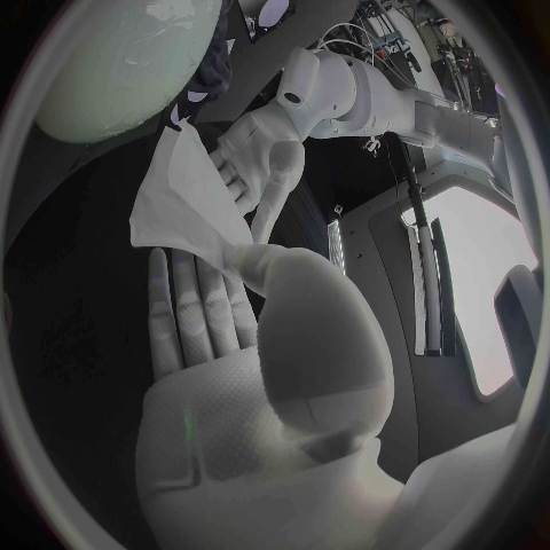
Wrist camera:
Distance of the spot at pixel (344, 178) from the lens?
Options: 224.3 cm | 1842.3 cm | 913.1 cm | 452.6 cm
224.3 cm
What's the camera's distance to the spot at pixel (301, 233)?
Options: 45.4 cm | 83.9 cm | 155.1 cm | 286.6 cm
155.1 cm
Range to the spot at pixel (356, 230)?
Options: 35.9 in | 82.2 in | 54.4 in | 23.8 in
82.2 in
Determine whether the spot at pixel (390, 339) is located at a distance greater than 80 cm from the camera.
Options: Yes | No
Yes
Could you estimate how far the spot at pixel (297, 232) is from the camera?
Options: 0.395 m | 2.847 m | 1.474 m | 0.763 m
1.474 m
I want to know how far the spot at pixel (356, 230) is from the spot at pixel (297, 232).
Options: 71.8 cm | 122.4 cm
122.4 cm
